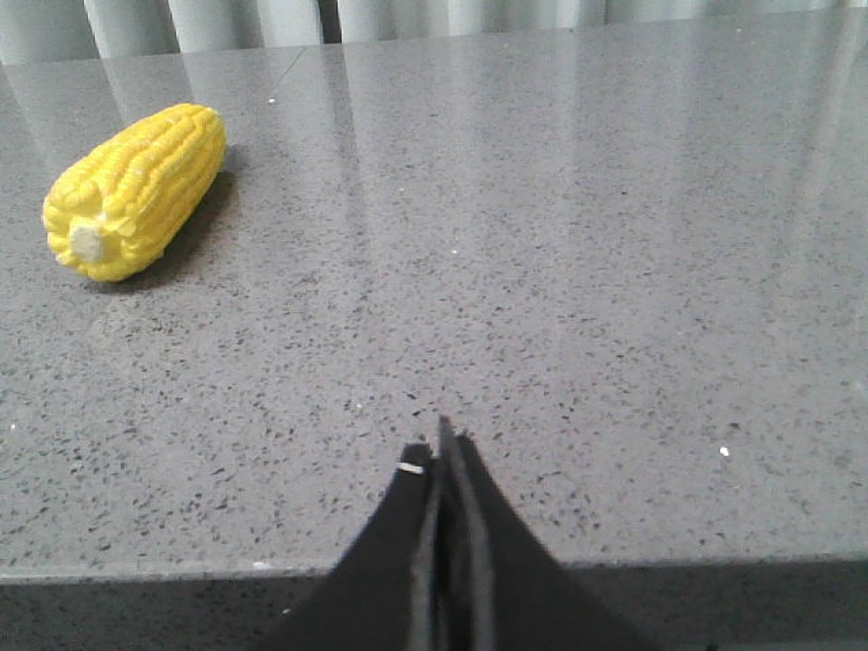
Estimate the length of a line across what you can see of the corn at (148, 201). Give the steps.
Real span ≈ 5.0 cm
Endpoints: (104, 142), (174, 235)
Apparent span = √((174 - 104)² + (235 - 142)²) = 116 px
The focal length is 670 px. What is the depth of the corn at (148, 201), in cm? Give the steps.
Depth = focal length · real span / apparent span = 670 · 5.0 / 116 = 28.9 cm
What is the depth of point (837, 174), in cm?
34.7
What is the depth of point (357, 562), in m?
0.08
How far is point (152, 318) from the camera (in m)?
0.28
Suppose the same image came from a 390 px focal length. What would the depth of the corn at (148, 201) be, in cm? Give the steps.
Depth = focal length · real span / apparent span = 390 · 5.0 / 116 = 16.8 cm
